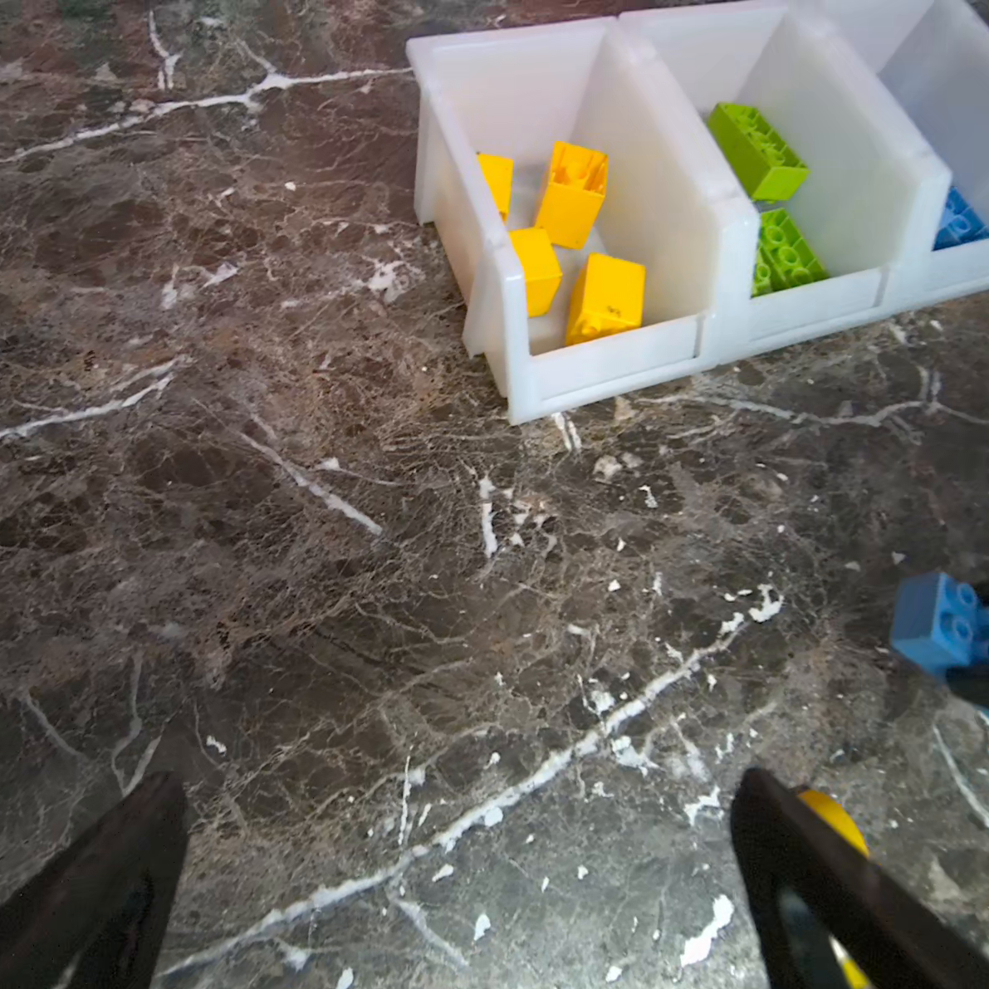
<question>To centre the green brick located at (771, 171) by trimming the frame, which side should I trim, left or right?</question>
<answer>left</answer>
<question>If a rail moved the gripper sideways until it reached the yellow lego located at (577, 174), would it carry the gripper right or left in the camera image?</question>
<answer>right</answer>
<question>Does nudging the yellow lego located at (577, 174) toward the left edge of the picture mean closing in on the green brick located at (771, 171) sideways?</question>
<answer>no</answer>
